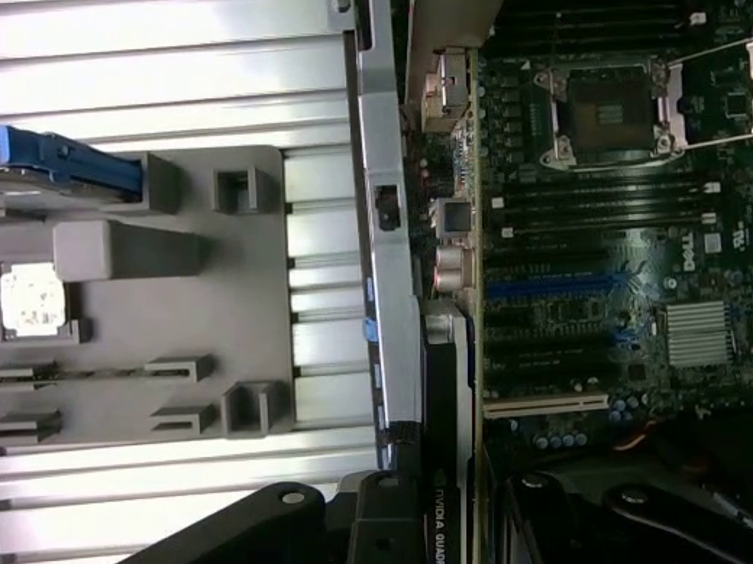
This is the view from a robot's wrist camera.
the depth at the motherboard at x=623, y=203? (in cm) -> The depth is 39.8 cm.
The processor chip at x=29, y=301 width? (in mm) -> Around 44 mm across.
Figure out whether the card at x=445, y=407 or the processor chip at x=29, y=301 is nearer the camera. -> The card.
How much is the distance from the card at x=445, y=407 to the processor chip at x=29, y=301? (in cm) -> 37.0 cm
